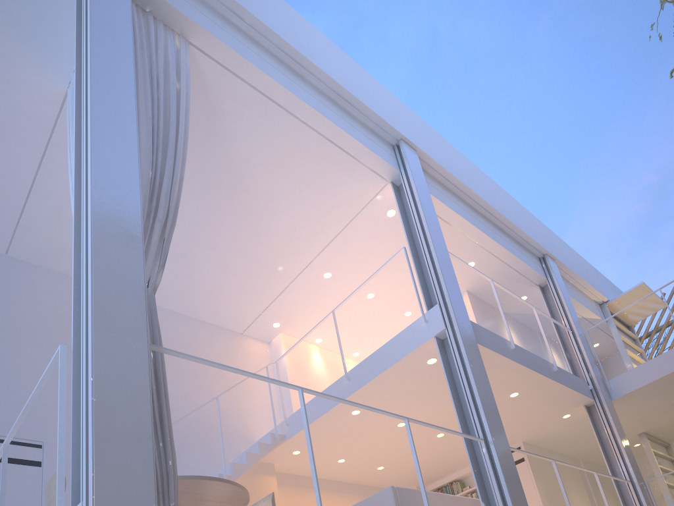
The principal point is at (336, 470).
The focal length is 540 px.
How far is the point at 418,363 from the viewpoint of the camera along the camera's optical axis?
320 cm

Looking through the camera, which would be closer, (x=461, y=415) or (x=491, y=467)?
(x=491, y=467)

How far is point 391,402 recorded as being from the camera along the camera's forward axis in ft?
11.8

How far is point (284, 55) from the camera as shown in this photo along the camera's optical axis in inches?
111

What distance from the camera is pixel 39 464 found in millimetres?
3051

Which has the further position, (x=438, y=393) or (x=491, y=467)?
(x=438, y=393)

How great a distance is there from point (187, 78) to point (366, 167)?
1235 mm

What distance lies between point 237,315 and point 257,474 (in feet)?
4.29

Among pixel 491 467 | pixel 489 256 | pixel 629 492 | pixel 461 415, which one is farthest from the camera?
pixel 489 256

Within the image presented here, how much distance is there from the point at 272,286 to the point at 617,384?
2.75m

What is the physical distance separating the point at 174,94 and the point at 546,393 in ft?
9.50

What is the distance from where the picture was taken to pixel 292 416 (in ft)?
12.7

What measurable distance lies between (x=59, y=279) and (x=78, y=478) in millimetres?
2836

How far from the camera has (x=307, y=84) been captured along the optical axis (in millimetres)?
2947

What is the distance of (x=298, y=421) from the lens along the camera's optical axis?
12.5ft

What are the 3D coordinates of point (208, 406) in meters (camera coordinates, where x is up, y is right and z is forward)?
(0.48, -0.95, 4.01)

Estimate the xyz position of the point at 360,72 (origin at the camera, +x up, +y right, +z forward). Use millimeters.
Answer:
(2413, 142, 3285)

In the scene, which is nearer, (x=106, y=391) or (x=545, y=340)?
(x=106, y=391)

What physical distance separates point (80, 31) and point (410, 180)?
187 cm

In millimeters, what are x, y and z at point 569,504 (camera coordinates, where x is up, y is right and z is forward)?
(-186, 1295, 3022)

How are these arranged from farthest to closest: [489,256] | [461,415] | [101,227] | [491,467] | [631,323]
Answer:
1. [631,323]
2. [489,256]
3. [461,415]
4. [491,467]
5. [101,227]

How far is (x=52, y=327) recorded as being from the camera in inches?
135

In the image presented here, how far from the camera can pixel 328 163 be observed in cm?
320
